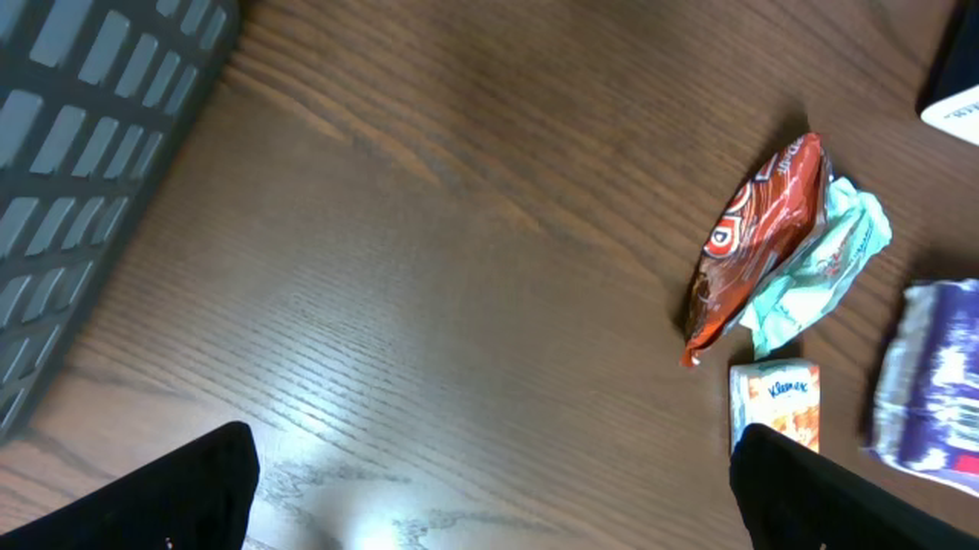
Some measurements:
In the photo, the purple package at x=926, y=397 is found to the right of the gripper.
Distance from the fingertips to the green packet at x=797, y=295: 28.0 cm.
The along-axis distance from the fingertips to the purple package at x=926, y=397 works out to 17.4 cm.
